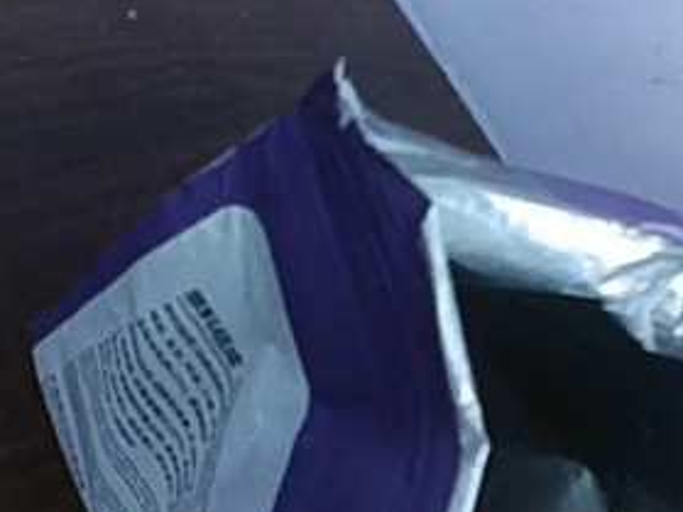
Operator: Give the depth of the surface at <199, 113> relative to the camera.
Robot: Maybe 0.540 meters.
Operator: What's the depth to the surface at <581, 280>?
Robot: Estimated at 0.167 meters.
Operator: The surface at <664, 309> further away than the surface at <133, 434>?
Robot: no
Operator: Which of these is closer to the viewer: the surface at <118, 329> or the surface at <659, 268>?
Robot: Closer: the surface at <659, 268>
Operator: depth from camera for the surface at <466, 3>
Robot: Around 0.817 meters.
